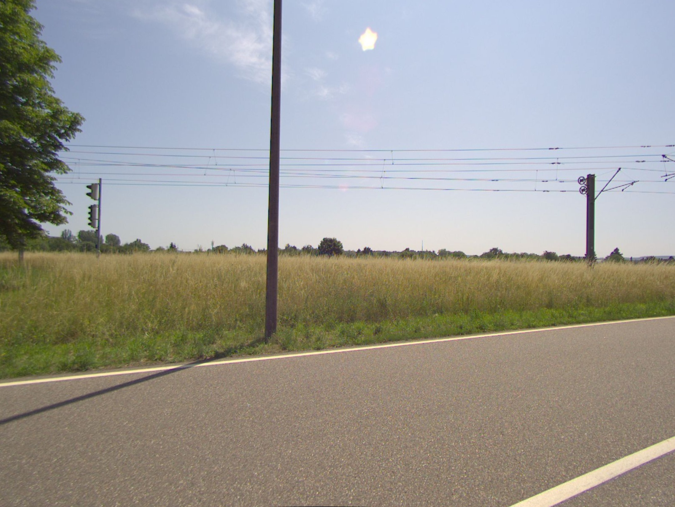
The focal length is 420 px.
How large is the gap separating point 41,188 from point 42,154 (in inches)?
38.6

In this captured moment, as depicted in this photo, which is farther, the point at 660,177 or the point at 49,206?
the point at 660,177

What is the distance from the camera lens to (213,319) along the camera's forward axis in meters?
7.93

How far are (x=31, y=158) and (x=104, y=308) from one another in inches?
236

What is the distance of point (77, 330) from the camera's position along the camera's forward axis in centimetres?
668

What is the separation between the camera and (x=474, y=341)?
23.8 feet

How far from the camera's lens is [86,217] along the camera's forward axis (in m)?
20.4

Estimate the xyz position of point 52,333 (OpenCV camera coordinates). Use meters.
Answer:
(-4.68, 1.26, 6.69)

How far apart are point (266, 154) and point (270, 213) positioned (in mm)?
968

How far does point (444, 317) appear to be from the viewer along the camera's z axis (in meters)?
9.31

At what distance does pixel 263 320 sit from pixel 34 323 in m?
3.87

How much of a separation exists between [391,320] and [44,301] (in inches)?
273

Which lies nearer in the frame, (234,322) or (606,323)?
(234,322)

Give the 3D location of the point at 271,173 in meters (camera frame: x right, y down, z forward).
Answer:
(-1.15, -1.34, 7.20)

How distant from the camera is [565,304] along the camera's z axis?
1215 cm

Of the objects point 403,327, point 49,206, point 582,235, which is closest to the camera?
point 403,327

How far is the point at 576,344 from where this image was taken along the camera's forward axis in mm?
7184

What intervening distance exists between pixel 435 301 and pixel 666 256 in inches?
622

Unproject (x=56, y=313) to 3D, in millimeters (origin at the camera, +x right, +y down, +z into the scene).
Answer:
(-4868, 993, 7036)

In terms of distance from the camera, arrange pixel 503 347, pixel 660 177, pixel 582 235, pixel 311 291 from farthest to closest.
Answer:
pixel 582 235, pixel 660 177, pixel 311 291, pixel 503 347

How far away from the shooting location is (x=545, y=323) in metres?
9.32

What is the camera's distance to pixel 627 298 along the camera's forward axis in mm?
14093

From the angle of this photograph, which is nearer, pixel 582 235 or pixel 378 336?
pixel 378 336
